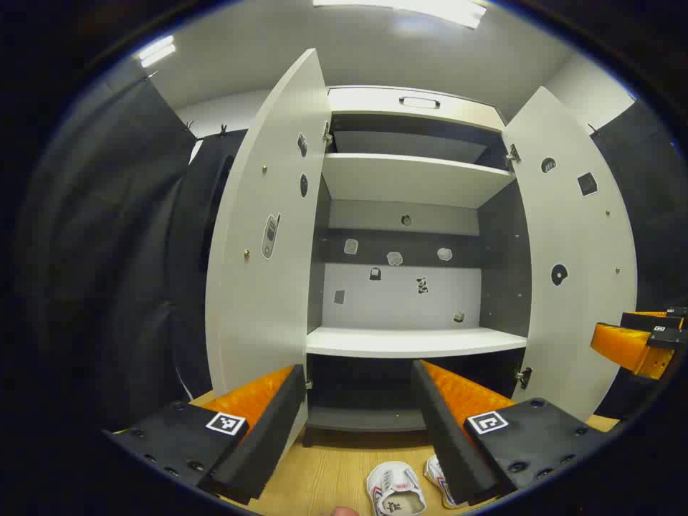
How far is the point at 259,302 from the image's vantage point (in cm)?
22.2

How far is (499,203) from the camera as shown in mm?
518

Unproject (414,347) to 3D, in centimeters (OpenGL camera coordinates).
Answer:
(13.5, -19.9, -39.9)

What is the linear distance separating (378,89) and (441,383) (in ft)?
2.538

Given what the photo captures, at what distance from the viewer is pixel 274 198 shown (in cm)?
25.3

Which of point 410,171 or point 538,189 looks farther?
point 410,171

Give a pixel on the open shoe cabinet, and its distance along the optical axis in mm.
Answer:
(413, 215), 705 mm

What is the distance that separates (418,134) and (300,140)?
419 millimetres

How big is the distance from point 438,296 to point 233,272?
0.638 meters

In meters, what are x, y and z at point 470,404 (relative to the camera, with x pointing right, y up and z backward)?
(0.061, -0.082, -0.078)

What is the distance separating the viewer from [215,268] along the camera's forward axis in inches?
6.19

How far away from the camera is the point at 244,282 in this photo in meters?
0.194

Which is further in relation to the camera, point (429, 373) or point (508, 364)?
point (508, 364)

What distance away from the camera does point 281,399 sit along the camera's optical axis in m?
0.101

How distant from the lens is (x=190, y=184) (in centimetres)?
88.4

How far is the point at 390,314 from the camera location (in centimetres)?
67.5

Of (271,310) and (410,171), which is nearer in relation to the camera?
(271,310)

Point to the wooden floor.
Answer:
(323, 472)

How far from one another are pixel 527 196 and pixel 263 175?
0.521m
